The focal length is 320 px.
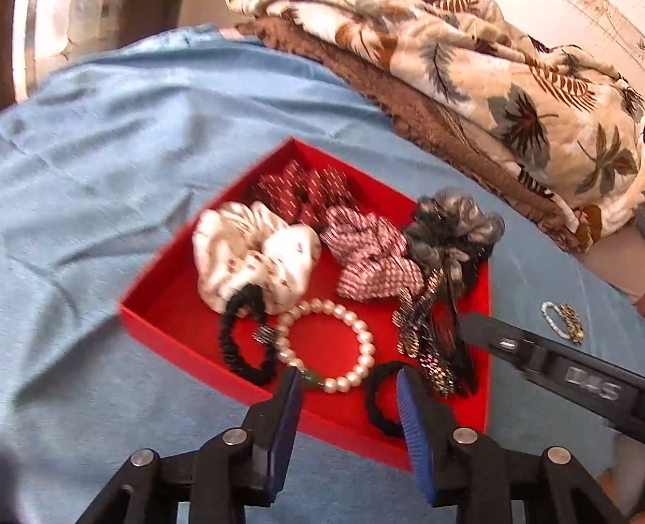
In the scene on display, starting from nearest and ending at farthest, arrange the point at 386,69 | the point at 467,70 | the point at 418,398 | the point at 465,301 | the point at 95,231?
the point at 418,398, the point at 95,231, the point at 465,301, the point at 467,70, the point at 386,69

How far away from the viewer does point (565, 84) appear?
1.263 feet

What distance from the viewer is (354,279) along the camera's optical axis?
0.229m

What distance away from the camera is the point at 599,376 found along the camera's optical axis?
0.080 m

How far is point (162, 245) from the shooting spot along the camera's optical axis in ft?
0.715

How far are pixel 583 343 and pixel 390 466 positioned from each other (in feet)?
1.194

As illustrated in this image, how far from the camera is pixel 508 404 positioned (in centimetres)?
22.9

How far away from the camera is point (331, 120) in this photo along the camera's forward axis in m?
0.438

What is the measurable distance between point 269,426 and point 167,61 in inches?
22.87

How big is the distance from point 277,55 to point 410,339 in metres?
0.523

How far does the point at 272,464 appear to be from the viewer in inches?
2.49

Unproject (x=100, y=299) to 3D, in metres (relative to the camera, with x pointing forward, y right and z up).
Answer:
(0.172, -0.148, -0.020)

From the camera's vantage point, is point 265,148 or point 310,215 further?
point 265,148

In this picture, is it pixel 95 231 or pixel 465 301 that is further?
pixel 465 301

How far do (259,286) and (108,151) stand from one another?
241 mm

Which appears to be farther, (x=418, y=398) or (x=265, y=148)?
(x=265, y=148)

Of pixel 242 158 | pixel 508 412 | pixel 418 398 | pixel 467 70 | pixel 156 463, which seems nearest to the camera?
pixel 156 463

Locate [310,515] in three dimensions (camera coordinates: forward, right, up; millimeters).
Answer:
(135, -10, -139)

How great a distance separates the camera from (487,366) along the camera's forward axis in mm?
203

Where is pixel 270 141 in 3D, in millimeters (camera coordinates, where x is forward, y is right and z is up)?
(350, -62, 141)

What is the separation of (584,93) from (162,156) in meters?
0.685

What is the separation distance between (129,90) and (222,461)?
453mm

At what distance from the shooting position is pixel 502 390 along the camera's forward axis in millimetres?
238
